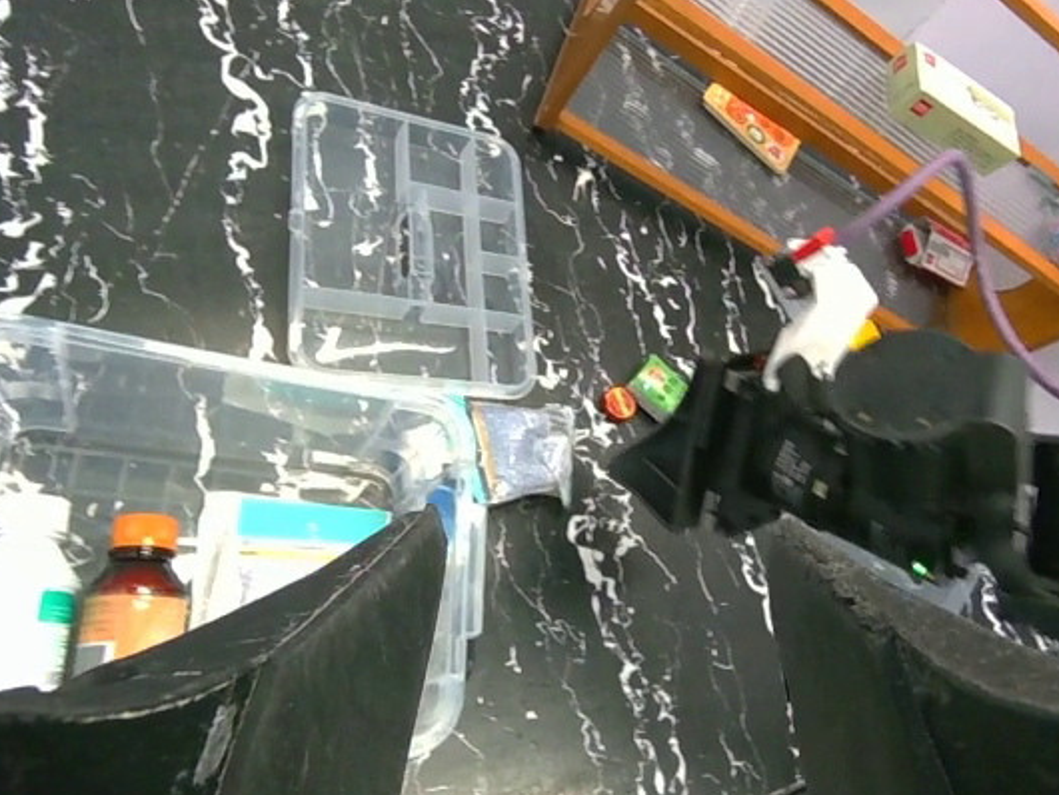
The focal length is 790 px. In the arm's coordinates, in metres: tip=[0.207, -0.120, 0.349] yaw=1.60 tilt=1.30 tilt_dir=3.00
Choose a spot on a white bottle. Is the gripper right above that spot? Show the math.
White bottle: at (32, 584)
Spot straight below the gripper: (284, 661)
Gap right in the picture ≈ -0.116 m
Gap up in the picture ≈ 0.023 m
Picture right, in the arm's axes = (cos(yaw), sin(yaw)) = (cos(1.60), sin(1.60)) = (-0.029, 1.000)
Picture up, in the arm's axes = (-sin(yaw), cos(yaw)) = (-1.000, -0.029)
Move = gap right × picture right + gap up × picture up = -0.116 × (-0.029, 1.000) + 0.023 × (-1.000, -0.029) = (-0.020, -0.117) m
Target = tip + move = (0.207, -0.120) + (-0.020, -0.117) = (0.187, -0.237) m
Distance to move = √((-0.020)² + (-0.117)²) = 0.119 m
Lined up (within 0.02 m)? 0.119 ≥ 0.02, so no
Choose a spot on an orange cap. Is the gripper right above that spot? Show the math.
Orange cap: at (152, 532)
Spot straight below the gripper: (284, 661)
Gap right in the picture ≈ -0.074 m
Gap up in the picture ≈ 0.053 m
Picture right, in the arm's axes = (cos(yaw), sin(yaw)) = (cos(1.60), sin(1.60)) = (-0.029, 1.000)
Picture up, in the arm's axes = (-sin(yaw), cos(yaw)) = (-1.000, -0.029)
Move = gap right × picture right + gap up × picture up = -0.074 × (-0.029, 1.000) + 0.053 × (-1.000, -0.029) = (-0.051, -0.076) m
Target = tip + move = (0.207, -0.120) + (-0.051, -0.076) = (0.156, -0.196) m
Distance to move = √((-0.051)² + (-0.076)²) = 0.092 m
Lined up (within 0.02 m)? 0.092 ≥ 0.02, so no
